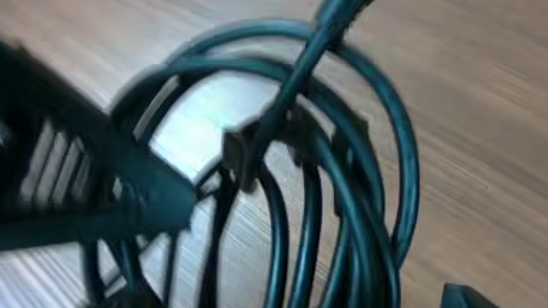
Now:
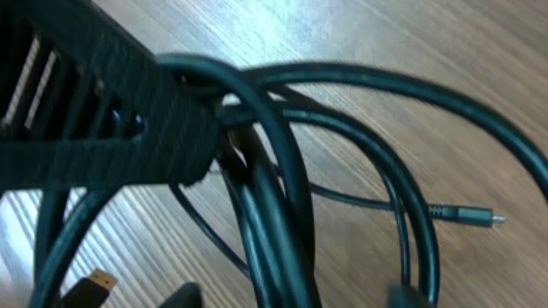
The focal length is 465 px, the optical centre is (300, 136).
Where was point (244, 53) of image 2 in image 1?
[189, 161]
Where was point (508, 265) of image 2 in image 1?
out of view
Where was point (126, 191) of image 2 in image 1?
out of view
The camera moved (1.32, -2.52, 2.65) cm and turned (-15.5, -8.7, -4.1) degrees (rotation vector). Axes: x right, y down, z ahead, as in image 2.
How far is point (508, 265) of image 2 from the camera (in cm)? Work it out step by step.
In image 1: out of view, so can't triangulate
Estimated depth ≈ 30.2 cm
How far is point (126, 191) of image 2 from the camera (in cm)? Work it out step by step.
In image 1: out of view, so can't triangulate
Estimated depth ≈ 37.5 cm
